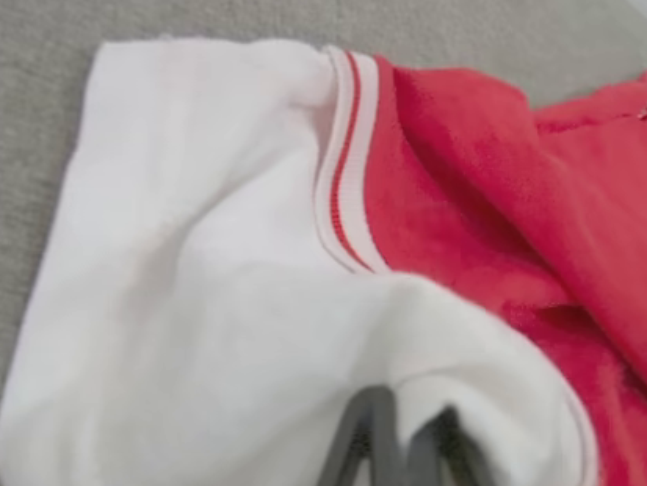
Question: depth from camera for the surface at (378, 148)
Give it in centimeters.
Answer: It's roughly 17.3 centimeters from the lens.

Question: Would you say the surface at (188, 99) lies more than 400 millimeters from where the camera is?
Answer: nope

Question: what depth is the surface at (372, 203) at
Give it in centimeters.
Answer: Maybe 16.6 centimeters.

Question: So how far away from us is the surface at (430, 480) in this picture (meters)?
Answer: Depth: 0.079 meters.

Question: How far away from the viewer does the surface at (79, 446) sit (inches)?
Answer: 4.6 inches, roughly.

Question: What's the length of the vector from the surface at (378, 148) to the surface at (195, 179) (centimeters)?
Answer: Looks like 4.6 centimeters.

